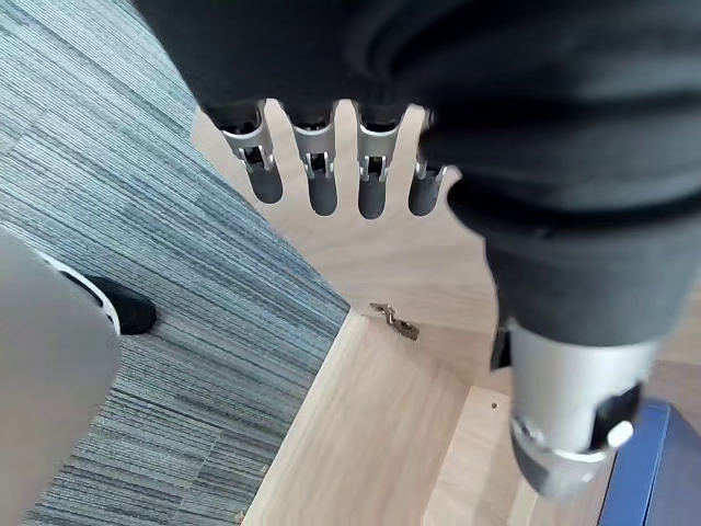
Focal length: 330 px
Depth reading at the surface at <279, 298> (centimetres)?
66.1

What's the length of the vector from the surface at <279, 298> to the surface at <25, 144> (centimetres)?
44.3

The surface at <52, 308> to the surface at <78, 198>, how far (centimetres)?
51.5

camera to the surface at <25, 144> distance pls
I need it in centimetres.
47.8

